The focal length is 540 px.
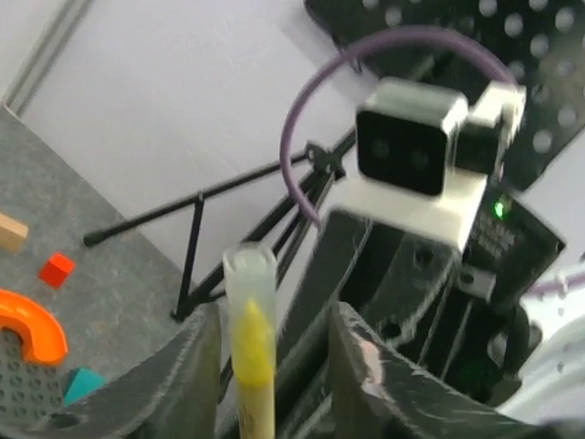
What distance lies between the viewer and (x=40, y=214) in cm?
66.8

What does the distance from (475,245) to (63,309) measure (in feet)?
1.420

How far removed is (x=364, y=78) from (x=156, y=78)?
32.6 cm

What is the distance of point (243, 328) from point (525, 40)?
27.14 inches

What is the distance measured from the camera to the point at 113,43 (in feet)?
2.832

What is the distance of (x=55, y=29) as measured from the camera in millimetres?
864

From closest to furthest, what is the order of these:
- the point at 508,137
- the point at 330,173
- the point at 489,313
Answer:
1. the point at 508,137
2. the point at 489,313
3. the point at 330,173

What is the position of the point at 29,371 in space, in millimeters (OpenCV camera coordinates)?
(-219, 127, 431)

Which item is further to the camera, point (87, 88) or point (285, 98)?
point (87, 88)

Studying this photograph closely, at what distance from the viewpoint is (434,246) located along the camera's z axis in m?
0.209

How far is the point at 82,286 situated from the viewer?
602 mm

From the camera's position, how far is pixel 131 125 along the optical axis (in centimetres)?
86.4

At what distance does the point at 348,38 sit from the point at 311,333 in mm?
630

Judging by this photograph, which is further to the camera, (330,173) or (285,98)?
(285,98)

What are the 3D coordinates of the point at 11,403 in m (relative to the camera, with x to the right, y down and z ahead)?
(-0.215, 0.141, 0.395)

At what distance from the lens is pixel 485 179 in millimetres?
235

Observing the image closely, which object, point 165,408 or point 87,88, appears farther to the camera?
point 87,88

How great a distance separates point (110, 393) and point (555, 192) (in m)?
0.744

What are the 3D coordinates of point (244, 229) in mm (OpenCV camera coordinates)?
(-75, 16, 819)

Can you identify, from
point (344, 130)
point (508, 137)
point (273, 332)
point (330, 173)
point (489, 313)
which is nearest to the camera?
point (273, 332)

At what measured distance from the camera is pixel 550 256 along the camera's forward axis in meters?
0.281

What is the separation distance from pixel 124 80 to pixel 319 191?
412mm

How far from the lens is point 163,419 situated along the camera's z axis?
7.4 centimetres
